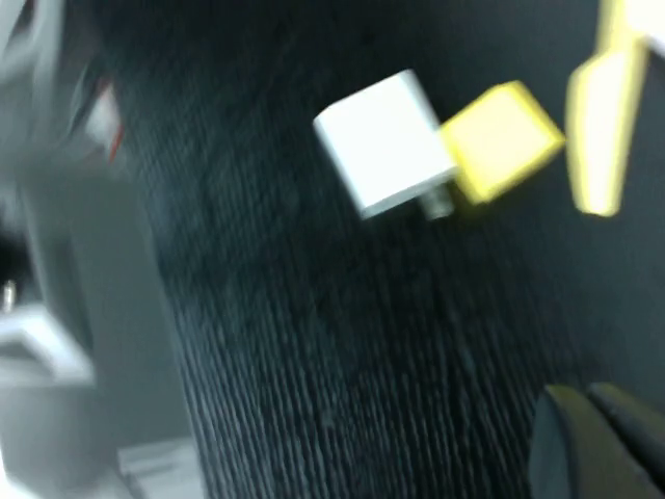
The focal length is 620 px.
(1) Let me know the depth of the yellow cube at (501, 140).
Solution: Approximately 31.3 cm.
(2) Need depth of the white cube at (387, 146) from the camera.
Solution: Roughly 30.7 cm.
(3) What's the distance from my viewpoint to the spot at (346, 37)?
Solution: Somewhere near 33.1 cm.
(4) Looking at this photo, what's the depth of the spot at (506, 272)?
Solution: Close to 31.0 cm.
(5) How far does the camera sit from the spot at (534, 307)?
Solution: Roughly 30.7 cm from the viewpoint.
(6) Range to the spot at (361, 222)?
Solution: Depth: 31.6 cm.
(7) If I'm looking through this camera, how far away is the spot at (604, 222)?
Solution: 31.0 cm, roughly.
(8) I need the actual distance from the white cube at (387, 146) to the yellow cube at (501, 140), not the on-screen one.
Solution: approx 5.8 cm
